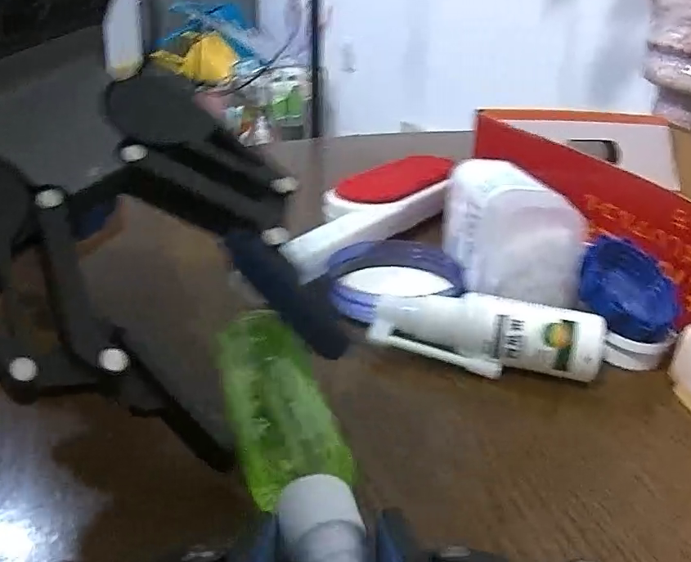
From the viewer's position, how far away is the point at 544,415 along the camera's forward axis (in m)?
0.23

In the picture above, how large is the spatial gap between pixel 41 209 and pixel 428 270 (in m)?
0.19

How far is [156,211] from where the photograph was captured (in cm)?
43.8

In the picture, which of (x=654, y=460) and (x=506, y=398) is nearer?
(x=654, y=460)

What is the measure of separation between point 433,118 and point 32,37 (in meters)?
1.25

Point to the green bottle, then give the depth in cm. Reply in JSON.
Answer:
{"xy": [285, 414], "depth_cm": 17.1}

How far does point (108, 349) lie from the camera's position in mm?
178

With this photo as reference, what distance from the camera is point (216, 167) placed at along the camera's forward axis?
0.24 m

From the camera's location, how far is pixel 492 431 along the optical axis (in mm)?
219

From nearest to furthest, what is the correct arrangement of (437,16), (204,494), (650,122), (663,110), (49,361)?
(49,361)
(204,494)
(650,122)
(663,110)
(437,16)

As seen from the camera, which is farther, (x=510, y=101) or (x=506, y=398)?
(x=510, y=101)

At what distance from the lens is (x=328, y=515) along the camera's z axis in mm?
135

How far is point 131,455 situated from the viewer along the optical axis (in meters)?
0.20

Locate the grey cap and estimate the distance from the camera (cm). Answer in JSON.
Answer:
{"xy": [330, 553], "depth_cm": 12.6}

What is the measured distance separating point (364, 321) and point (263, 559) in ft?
0.62

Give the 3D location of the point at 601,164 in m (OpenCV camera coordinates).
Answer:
(0.141, -0.069, 0.314)

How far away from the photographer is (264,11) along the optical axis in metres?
2.58

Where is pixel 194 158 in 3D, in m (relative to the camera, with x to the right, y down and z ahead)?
(-0.060, -0.051, 0.237)

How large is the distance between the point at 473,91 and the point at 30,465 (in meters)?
1.15
